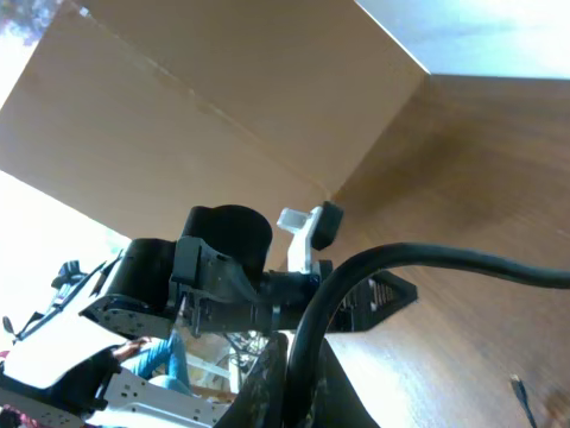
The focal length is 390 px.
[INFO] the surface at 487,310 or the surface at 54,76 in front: surface at 487,310
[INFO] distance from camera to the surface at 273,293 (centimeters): 34.4
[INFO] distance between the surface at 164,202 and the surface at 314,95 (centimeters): 46.6
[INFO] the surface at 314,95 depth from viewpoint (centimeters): 96.9
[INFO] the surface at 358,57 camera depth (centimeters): 95.4
